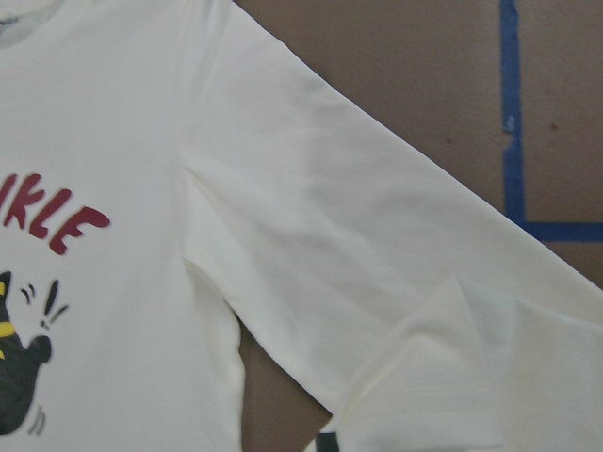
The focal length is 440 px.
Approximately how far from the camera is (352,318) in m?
0.252

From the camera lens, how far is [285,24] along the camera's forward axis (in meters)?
0.304

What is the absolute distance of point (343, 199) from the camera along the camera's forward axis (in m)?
0.267

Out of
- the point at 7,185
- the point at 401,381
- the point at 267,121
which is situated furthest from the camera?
the point at 7,185

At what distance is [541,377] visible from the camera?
0.215 metres

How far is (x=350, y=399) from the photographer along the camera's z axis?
22.0 cm

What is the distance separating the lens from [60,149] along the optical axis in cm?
34.6

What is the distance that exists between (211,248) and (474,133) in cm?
17.7

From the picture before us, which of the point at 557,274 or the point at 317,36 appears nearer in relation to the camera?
the point at 557,274

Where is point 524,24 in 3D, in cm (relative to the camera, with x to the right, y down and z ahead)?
(12.9, -11.7, 25.3)

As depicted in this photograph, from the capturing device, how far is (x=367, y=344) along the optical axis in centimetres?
24.7

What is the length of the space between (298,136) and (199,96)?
0.280ft

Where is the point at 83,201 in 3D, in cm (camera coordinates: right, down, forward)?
(-16.5, -1.7, 32.7)

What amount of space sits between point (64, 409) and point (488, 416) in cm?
27.0

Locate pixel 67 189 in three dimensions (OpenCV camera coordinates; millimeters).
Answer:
(-181, -27, 335)

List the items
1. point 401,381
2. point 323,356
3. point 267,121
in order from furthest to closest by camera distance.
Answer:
point 267,121, point 323,356, point 401,381

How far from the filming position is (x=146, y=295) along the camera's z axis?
296 millimetres

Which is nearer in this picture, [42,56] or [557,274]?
[557,274]

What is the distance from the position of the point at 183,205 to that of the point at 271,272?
0.082m

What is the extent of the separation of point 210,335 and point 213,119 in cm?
14.8

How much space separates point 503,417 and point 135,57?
0.346 metres

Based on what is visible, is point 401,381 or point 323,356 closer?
point 401,381

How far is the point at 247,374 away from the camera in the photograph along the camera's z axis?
265mm
